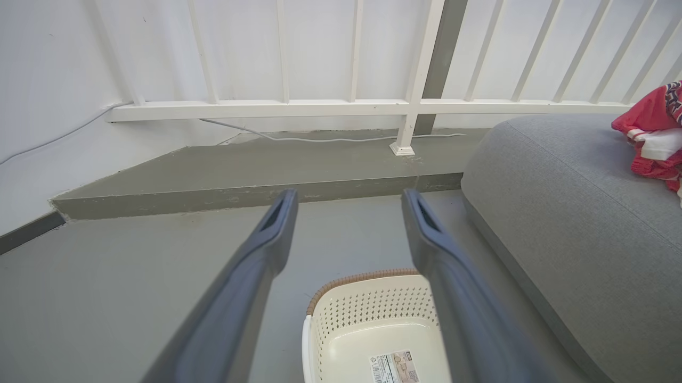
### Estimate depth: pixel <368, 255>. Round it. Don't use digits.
sixty-five centimetres

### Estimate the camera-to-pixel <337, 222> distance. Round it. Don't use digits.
seventy-four centimetres

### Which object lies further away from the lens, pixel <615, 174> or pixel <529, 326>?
pixel <529, 326>

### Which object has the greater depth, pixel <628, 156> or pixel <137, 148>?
pixel <137, 148>

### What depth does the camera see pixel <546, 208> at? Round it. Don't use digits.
forty-six centimetres

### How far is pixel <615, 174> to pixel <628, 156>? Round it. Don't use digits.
seven centimetres

